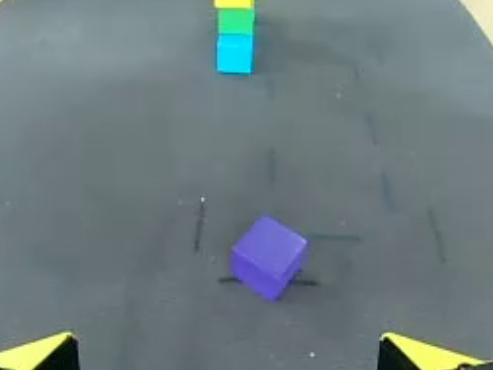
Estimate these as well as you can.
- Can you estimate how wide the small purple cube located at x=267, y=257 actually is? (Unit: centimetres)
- about 3.4 cm
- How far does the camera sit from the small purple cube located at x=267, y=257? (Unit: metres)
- about 0.212 m
